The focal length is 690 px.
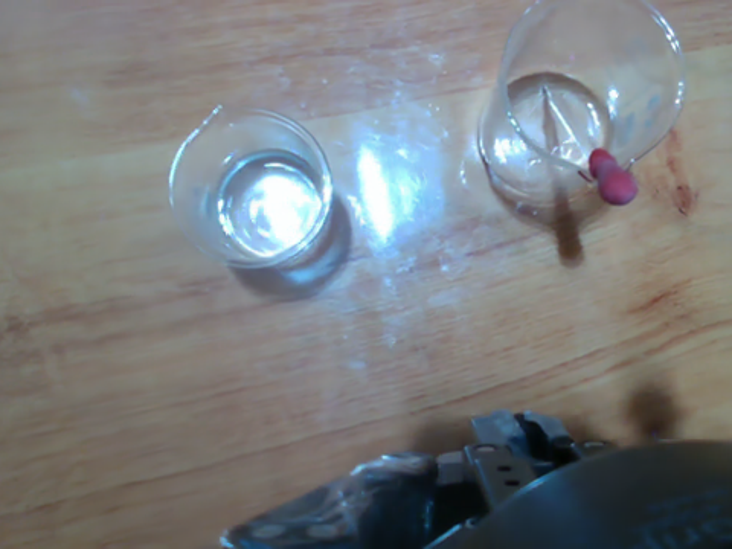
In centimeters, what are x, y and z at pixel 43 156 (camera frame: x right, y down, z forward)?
(-18.3, -6.7, 40.4)

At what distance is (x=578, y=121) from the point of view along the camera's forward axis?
15.33 inches

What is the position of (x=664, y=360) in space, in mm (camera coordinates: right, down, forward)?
(169, 49, 386)

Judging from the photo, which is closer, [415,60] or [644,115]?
[644,115]

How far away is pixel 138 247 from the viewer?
400mm

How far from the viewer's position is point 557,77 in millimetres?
390

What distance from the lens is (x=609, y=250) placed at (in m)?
0.39

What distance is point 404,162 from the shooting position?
1.299 feet

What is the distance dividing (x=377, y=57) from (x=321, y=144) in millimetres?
60

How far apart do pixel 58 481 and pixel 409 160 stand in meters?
0.27

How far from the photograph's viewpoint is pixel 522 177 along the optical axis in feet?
1.28

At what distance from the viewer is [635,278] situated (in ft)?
1.27

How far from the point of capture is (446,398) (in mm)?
389

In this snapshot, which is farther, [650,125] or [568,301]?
[568,301]

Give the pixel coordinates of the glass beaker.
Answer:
[587, 105]

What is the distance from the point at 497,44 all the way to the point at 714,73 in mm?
125

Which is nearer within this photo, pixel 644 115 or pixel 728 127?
pixel 644 115

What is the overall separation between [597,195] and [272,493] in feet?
0.82
